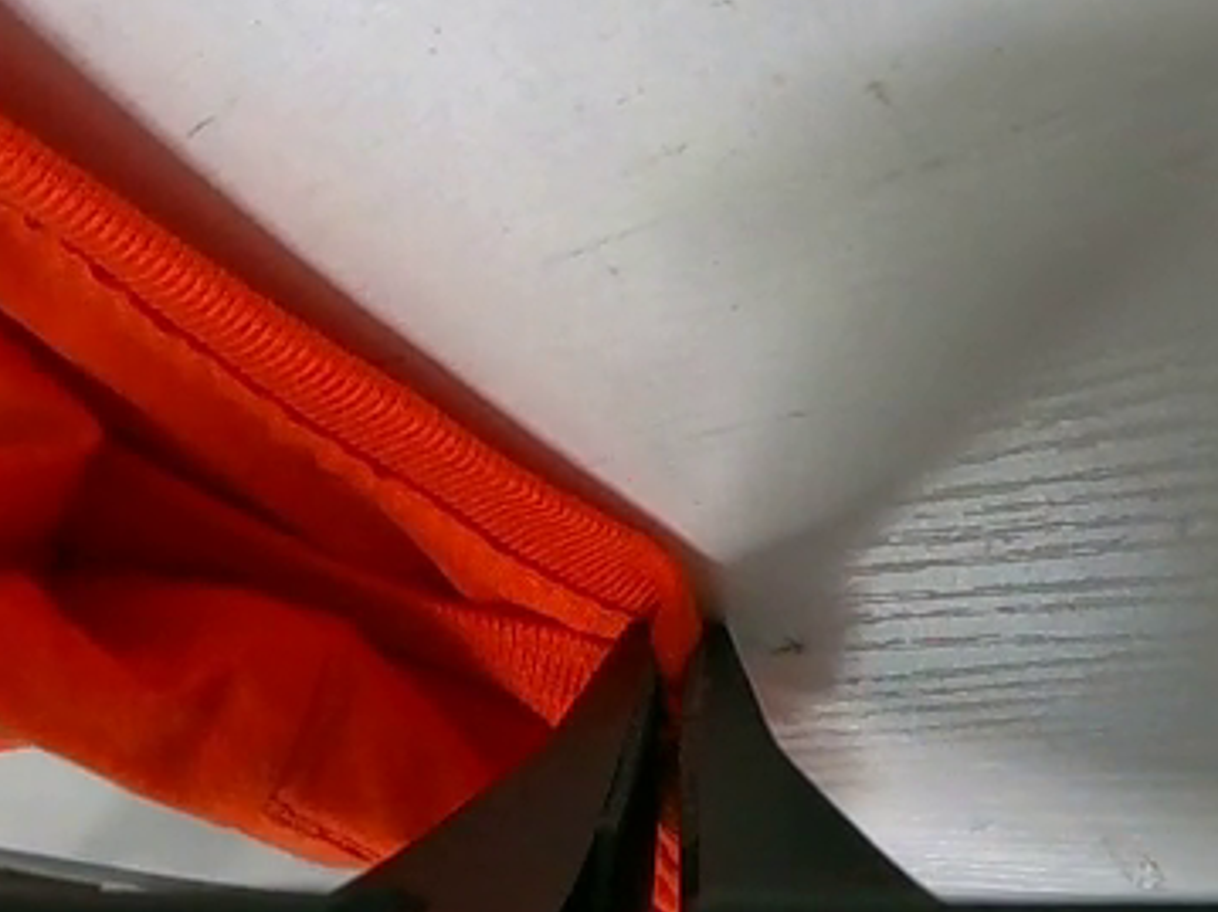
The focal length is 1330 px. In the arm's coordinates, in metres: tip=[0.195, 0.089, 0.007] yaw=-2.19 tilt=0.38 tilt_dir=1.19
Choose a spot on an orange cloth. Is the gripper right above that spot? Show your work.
Orange cloth: at (1, 466)
Spot straight below the gripper: (681, 649)
Error right in the image ≈ -0.075 m
Error up in the image ≈ 0.015 m
Image right, in the arm's axes = (cos(yaw), sin(yaw)) = (cos(-2.19), sin(-2.19)) = (-0.580, -0.814)
Image up, in the arm's axes = (-sin(yaw), cos(yaw)) = (0.814, -0.580)
Move = error right × image right + error up × image up = -0.075 × (-0.580, -0.814) + 0.015 × (0.814, -0.580) = (0.056, 0.052) m
Target = tip + move = (0.195, 0.089) + (0.056, 0.052) = (0.251, 0.141) m
Distance to move = √(0.056² + 0.052²) = 0.076 m
Lined up (within 0.02 m)? 0.076 ≥ 0.02, so no
